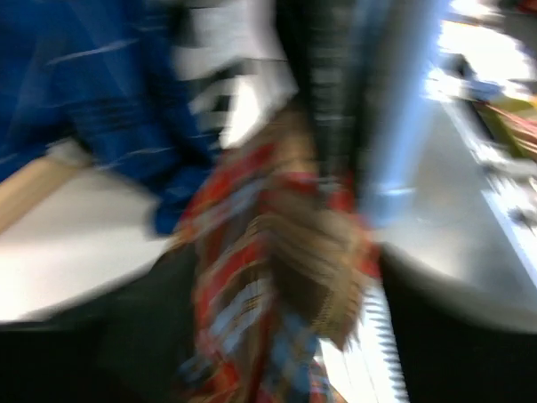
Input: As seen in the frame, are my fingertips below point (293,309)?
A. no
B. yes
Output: A. no
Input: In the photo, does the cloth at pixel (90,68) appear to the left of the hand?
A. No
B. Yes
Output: B. Yes
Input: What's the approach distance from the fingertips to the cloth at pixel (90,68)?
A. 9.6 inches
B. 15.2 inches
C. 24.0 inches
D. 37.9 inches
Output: A. 9.6 inches
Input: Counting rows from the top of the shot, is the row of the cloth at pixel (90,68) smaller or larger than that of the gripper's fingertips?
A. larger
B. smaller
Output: B. smaller
